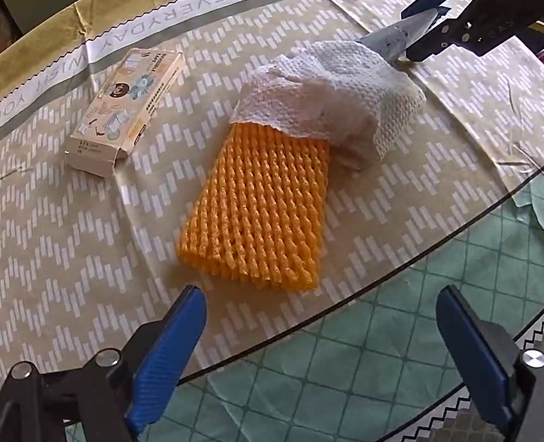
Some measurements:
Where along the depth axis is the surface at (528,43), counting from the camera? Use a full sentence.

Seen from the camera, the surface at (528,43) lies at a depth of 36.6 centimeters.

Where along the depth axis is the surface at (271,208), counting from the camera? Use a full sentence.

Seen from the camera, the surface at (271,208) lies at a depth of 18.1 centimeters.

Where along the depth axis is the surface at (286,319), counting from the camera? Use a full sentence.

Seen from the camera, the surface at (286,319) lies at a depth of 18.3 centimeters.

Where along the depth axis is the surface at (122,217), counting from the camera? Use a full sentence.

Seen from the camera, the surface at (122,217) lies at a depth of 21.3 centimeters.

Where along the depth axis is the surface at (239,394), counting from the camera? Use a full sentence.

Seen from the camera, the surface at (239,394) lies at a depth of 16.9 centimeters.

Where along the depth axis is the surface at (182,199), counting from the camera? Use a full sentence.

Seen from the camera, the surface at (182,199) lies at a depth of 21.4 centimeters.

From the camera, how far is the surface at (345,26)? Use a full sentence.

Looking through the camera, the surface at (345,26) is about 26.5 centimeters away.

Give me the direct distance from the surface at (182,199) to the surface at (286,319). Use a full sentence.

Taking depth into account, the surface at (182,199) and the surface at (286,319) are 10.1 centimeters apart.

